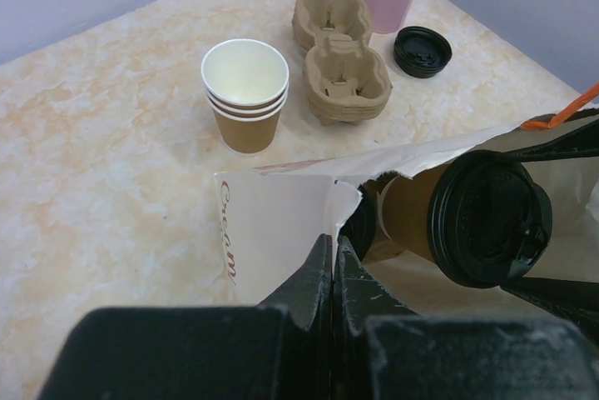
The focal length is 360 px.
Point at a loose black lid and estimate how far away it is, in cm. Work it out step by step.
Pixel: (423, 52)
Opposite edges: (395, 39), (446, 65)
Apparent size = √((446 - 395)² + (65 - 39)²) = 57 px
Physical size ≈ 9.1 cm
Depth = focal length · physical size / apparent size = 360 · 9.1 / 57 = 57.5 cm
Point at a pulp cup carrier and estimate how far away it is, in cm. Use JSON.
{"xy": [342, 70], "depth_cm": 48.9}
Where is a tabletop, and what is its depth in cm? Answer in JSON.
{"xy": [101, 167], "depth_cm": 41.4}
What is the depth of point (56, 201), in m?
0.388
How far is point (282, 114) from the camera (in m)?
0.495
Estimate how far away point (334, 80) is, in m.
0.496
